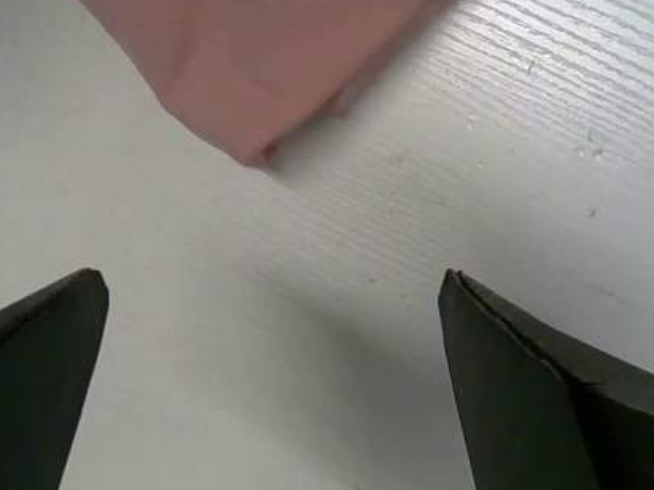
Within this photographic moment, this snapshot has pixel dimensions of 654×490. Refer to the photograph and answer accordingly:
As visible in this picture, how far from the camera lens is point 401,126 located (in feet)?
0.832

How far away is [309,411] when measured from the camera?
287 millimetres

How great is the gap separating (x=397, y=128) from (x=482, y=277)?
0.229 ft

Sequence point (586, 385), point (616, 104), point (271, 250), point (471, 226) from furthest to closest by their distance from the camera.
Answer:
point (271, 250), point (471, 226), point (616, 104), point (586, 385)

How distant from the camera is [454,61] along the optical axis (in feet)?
0.798

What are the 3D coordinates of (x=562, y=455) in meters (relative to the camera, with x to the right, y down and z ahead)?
(0.032, 0.028, 0.087)

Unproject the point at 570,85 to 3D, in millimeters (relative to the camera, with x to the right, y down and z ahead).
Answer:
(91, -60, 234)

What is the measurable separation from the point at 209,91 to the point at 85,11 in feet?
0.256

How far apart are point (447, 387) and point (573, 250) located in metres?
0.076

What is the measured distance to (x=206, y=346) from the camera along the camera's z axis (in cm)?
29.8

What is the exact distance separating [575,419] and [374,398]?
0.200 m

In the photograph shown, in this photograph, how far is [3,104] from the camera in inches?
12.18

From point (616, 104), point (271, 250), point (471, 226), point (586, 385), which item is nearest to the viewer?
point (586, 385)

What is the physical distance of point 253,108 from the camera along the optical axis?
267mm

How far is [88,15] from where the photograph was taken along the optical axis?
287mm

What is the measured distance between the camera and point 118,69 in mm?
287

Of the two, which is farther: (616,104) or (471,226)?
(471,226)

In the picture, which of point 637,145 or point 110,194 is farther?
point 110,194

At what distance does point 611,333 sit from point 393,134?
11.4 centimetres

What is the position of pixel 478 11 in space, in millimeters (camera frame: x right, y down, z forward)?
(58, -90, 238)

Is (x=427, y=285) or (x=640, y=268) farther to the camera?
(x=427, y=285)

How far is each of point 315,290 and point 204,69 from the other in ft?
0.359

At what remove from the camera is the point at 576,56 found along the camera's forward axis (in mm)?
231
